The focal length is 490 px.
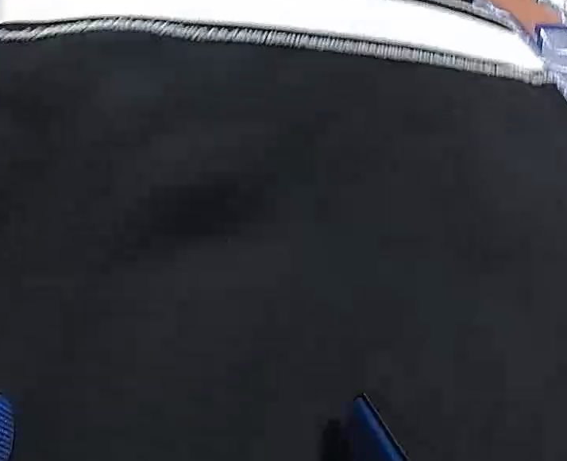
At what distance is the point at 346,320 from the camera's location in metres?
0.139

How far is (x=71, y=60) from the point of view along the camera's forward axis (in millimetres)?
162

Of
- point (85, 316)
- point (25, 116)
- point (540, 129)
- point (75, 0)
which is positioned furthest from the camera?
point (540, 129)

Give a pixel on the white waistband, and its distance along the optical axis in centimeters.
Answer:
[252,13], 19.5 centimeters

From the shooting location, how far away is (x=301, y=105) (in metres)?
0.182

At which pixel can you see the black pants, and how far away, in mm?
(268, 231), 148 mm

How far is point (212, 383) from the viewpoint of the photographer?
117mm

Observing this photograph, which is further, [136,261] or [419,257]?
[419,257]

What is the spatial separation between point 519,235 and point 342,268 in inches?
3.50

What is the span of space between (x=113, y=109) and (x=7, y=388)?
98 mm

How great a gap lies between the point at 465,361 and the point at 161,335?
9.4cm

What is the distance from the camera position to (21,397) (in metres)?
0.102

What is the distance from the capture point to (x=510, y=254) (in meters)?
0.178

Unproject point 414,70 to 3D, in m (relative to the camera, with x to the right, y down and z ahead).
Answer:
(0.064, -0.074, 0.216)

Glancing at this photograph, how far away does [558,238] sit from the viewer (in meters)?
0.195

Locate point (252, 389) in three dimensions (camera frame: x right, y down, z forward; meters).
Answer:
(-0.007, 0.040, 0.119)

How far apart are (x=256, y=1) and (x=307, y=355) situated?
0.495 feet

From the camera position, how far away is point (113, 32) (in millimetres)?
172

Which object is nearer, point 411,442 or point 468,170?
point 411,442
